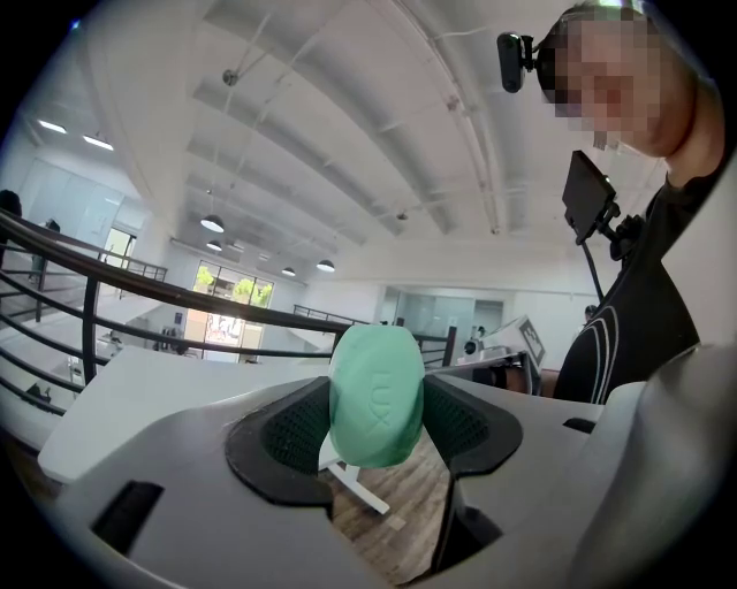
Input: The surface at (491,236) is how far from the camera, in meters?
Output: Approximately 3.219 m.
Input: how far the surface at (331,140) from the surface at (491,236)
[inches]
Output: Just about 140.4 in.
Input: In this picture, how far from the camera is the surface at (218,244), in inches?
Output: The depth is 165.2 in.
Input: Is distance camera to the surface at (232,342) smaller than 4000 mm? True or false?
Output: False
